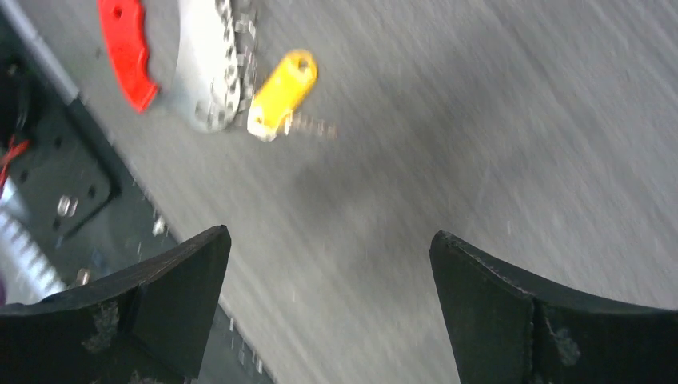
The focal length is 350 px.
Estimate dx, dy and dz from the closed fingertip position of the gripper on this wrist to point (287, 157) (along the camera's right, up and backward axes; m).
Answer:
(-0.025, 0.041, -0.054)

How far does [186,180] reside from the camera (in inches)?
8.67

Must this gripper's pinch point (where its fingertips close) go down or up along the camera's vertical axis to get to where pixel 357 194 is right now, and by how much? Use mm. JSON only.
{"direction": "up", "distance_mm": 19}

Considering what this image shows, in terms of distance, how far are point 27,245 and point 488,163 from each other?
32.0 cm

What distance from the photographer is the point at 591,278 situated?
176 mm

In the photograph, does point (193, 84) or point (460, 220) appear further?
point (193, 84)

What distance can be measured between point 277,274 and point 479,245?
11.9 centimetres

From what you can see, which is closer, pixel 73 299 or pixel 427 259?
pixel 73 299

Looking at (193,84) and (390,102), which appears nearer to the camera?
(390,102)

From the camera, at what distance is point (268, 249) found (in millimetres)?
214

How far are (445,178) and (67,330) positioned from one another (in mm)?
168

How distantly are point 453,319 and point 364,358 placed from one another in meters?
0.11

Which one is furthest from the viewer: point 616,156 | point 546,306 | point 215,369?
point 215,369

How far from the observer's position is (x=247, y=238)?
216mm

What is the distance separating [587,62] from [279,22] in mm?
158

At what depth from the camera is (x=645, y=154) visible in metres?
0.16

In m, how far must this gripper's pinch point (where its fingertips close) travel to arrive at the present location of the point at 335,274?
0.06

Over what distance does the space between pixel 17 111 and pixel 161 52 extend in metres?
0.10

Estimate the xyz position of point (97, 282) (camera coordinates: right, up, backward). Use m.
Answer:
(-0.063, -0.023, -0.091)

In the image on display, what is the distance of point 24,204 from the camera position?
0.803 feet

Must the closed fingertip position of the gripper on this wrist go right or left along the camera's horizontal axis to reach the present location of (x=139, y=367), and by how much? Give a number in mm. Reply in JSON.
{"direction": "left", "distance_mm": 44}

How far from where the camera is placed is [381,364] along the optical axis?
8.20 inches

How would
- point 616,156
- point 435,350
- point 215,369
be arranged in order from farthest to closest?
1. point 215,369
2. point 435,350
3. point 616,156

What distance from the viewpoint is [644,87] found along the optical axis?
0.525 ft

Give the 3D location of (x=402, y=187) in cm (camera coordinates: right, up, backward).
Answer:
(3.7, 0.5, -19.1)

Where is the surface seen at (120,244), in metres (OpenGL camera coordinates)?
(-0.148, -0.033, -0.237)

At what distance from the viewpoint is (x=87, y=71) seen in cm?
22.5
